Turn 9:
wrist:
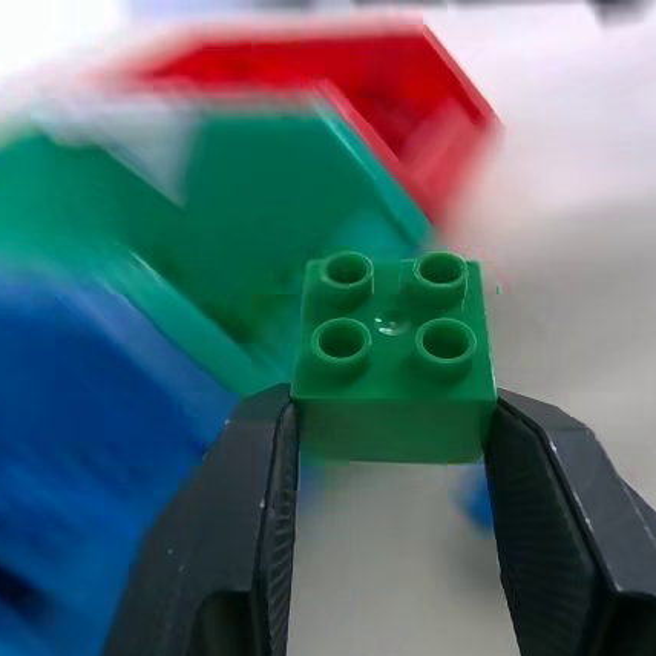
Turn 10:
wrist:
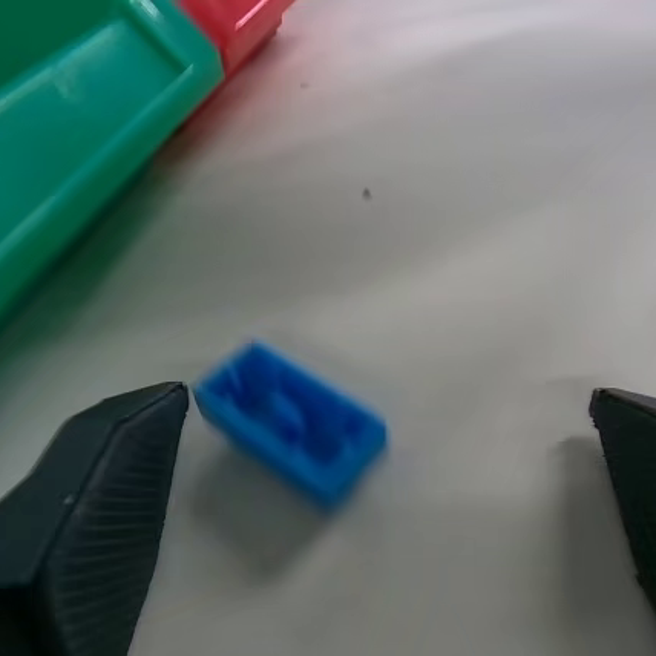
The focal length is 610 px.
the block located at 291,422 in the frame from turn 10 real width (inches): 0.7
